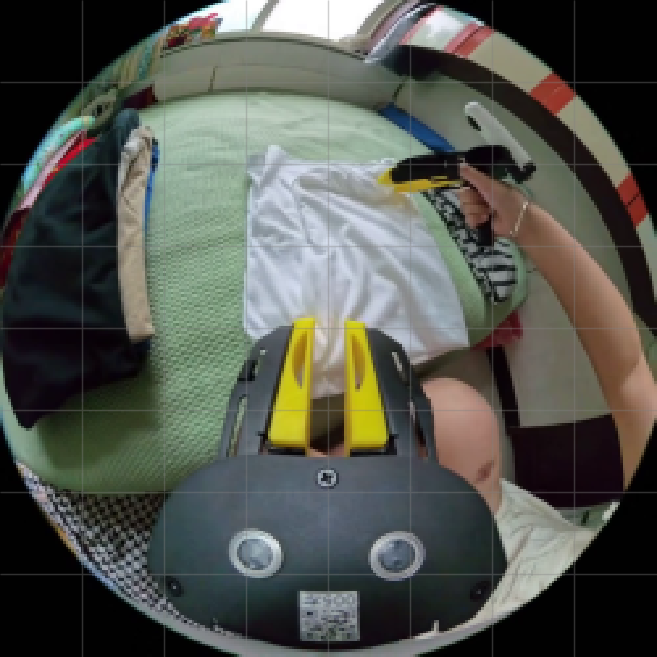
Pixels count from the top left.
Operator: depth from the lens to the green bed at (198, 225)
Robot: It's 17.7 cm away.
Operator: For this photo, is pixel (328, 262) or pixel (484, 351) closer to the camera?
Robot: It looks like pixel (328, 262) is nearer.
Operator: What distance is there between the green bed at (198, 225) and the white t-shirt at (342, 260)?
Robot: The distance is about 18.2 cm.
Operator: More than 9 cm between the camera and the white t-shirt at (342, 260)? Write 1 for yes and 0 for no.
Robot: 1
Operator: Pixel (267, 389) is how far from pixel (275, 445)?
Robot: My estimate is 2.4 cm.
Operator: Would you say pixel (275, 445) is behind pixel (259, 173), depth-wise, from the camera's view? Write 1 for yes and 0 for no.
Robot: 0
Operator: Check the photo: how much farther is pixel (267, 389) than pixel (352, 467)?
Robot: Approximately 2.9 cm.
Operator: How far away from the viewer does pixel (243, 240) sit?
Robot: I'd estimate 19.5 cm.
